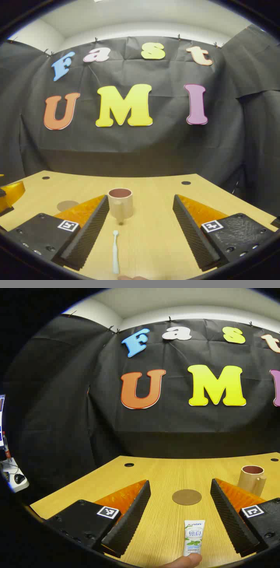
Which is further off, the desk @ (x=168, y=475) or the spot at (x=181, y=370)? spot at (x=181, y=370)
Relative to the beige cup @ (x=251, y=479), how far back does the spot at (x=135, y=438) sit? In inches, please. 21.4
I'd like to know which is nearer the camera: the round brown coaster @ (x=186, y=497) or the spot at (x=92, y=462). round brown coaster @ (x=186, y=497)
Give the depth of the spot at (x=113, y=451) relative to the camera. In inches, please. 31.6
What's the camera's distance to the spot at (x=235, y=465)? In inches, please. 17.3
Checking: how far is the spot at (x=127, y=421) from my camera right now? In inches, please. 29.0
Work out how far the spot at (x=182, y=375) is from the camera's viewpoint. In inches, please. 25.4
